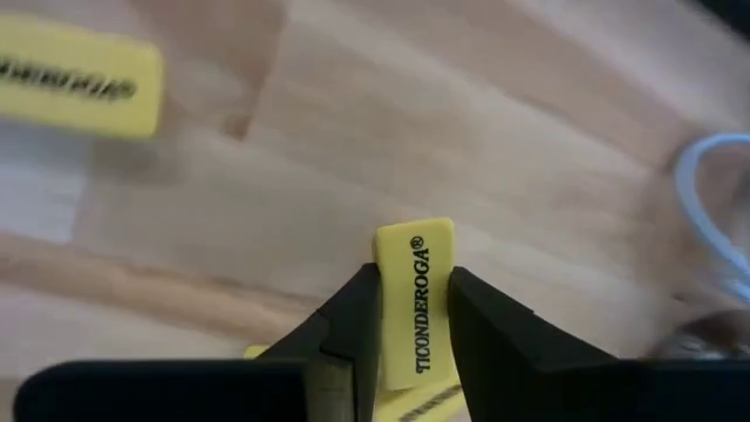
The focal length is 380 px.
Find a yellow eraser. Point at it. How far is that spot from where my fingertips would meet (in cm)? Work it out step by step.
Where the fingertips would meet: pixel (413, 280), depth ~ 11.0 cm
Yellow eraser: pixel (79, 74), depth ~ 8.8 cm
Ahead = object depth - fingertip depth = 8.8 - 11.0 = -2.2 cm
Right of the fingertips ~ -8.1 cm
Down from the fingertips ~ -5.2 cm
Total distance = sqrt(ahead**2 + right**2 + down**2) = sqrt((-2.2)**2 + (-8.1)**2 + (-5.2)**2) = 9.9 cm
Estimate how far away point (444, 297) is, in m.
0.102
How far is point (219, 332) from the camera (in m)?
0.125
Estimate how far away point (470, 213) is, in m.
0.136
